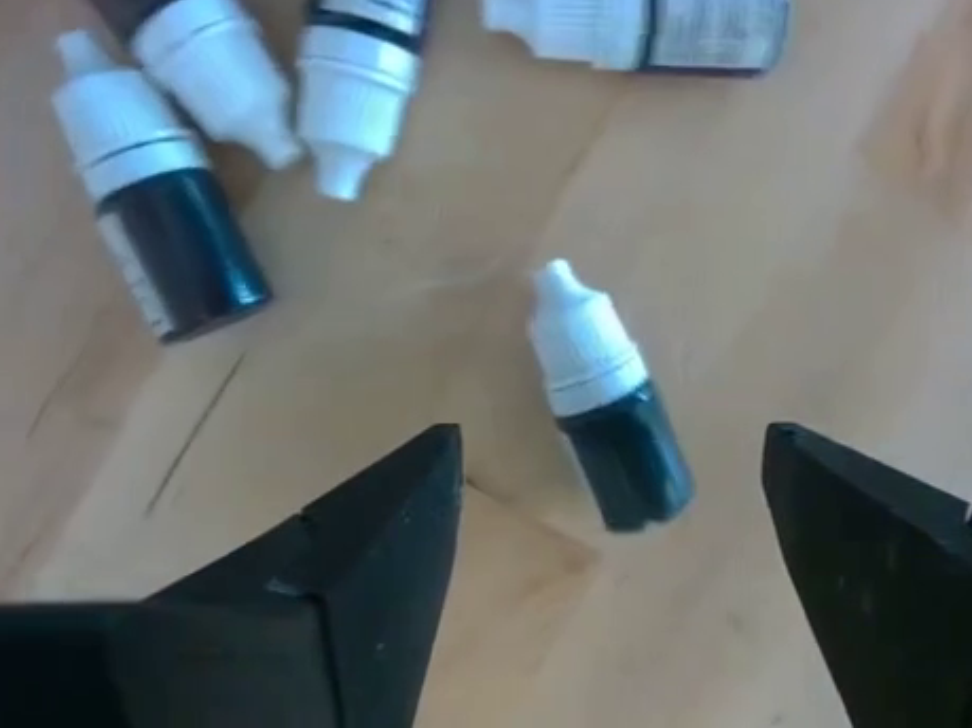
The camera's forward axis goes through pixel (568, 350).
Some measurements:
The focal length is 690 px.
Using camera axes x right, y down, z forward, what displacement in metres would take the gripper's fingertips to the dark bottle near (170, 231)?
(-0.071, -0.036, -0.005)

